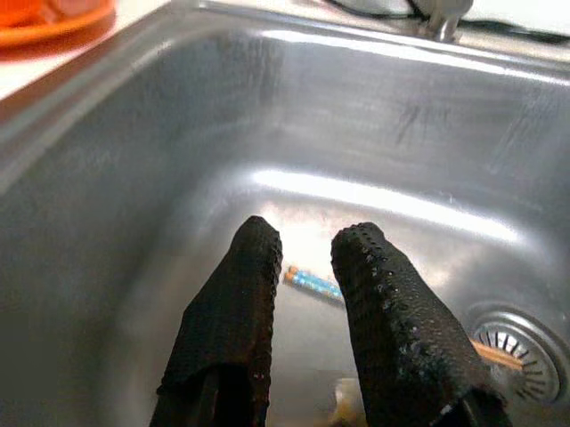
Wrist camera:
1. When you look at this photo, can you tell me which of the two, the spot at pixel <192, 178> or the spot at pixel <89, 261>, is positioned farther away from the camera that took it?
the spot at pixel <192, 178>
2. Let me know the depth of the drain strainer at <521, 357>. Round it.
13 inches
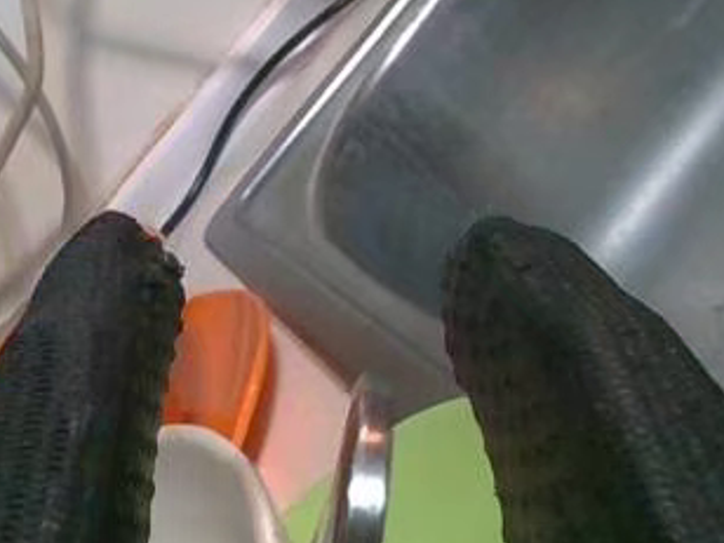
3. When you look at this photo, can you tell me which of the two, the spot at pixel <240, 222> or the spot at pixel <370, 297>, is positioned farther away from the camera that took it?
the spot at pixel <240, 222>
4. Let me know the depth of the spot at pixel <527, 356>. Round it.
3 inches
